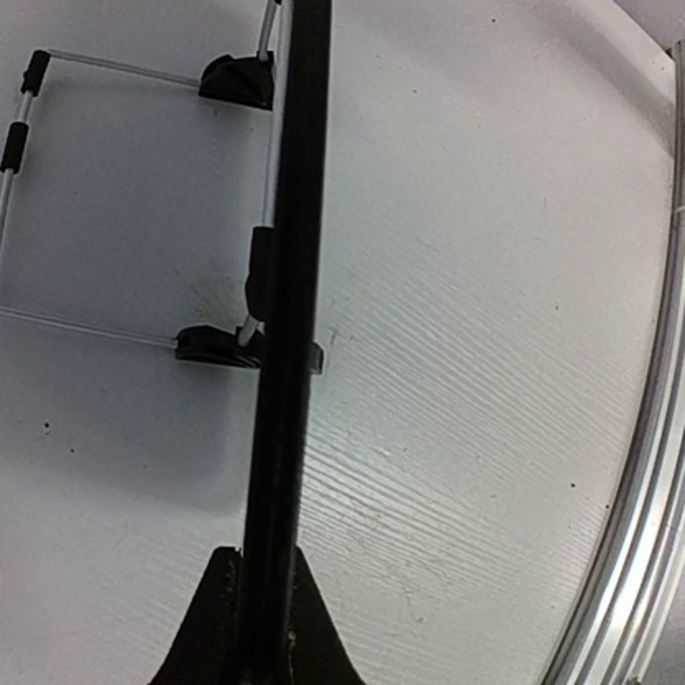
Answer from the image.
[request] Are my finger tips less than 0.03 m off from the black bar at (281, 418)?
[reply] No.
